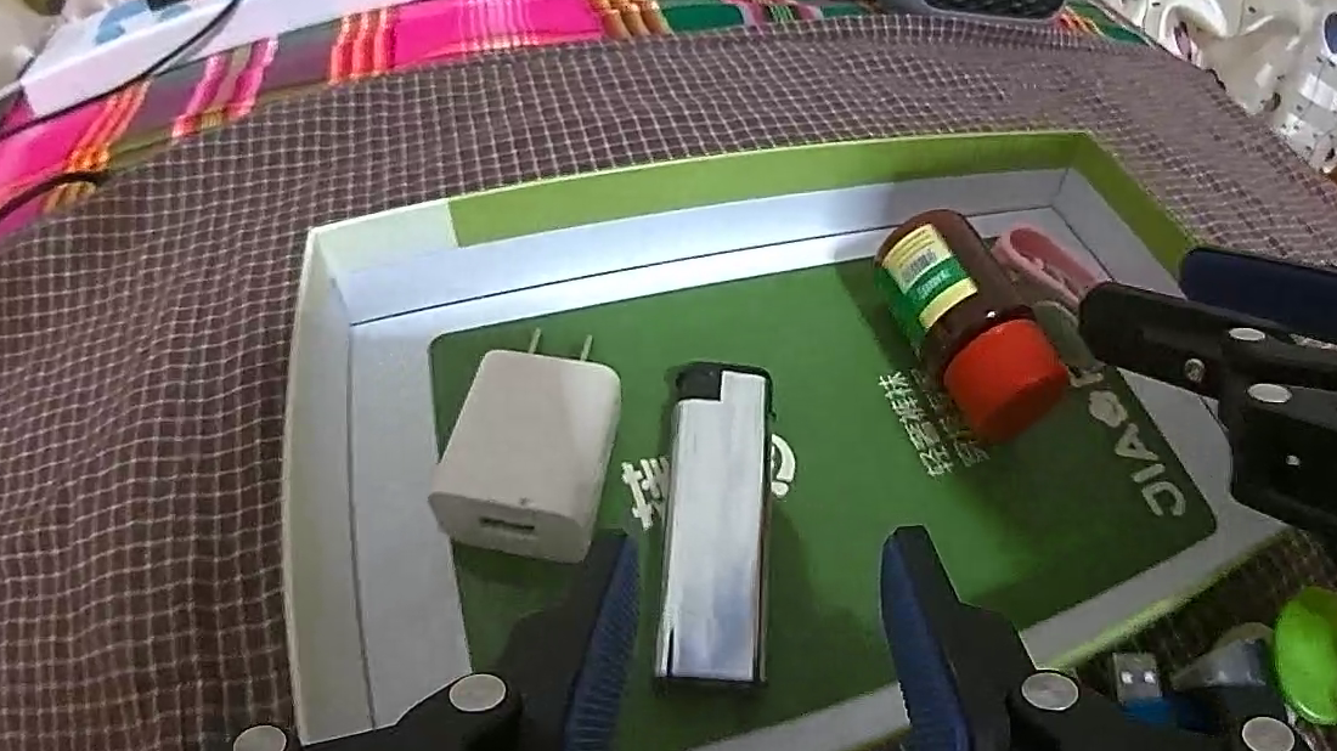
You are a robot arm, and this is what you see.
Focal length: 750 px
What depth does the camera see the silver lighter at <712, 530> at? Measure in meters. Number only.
0.149

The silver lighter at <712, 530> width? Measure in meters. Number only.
0.021

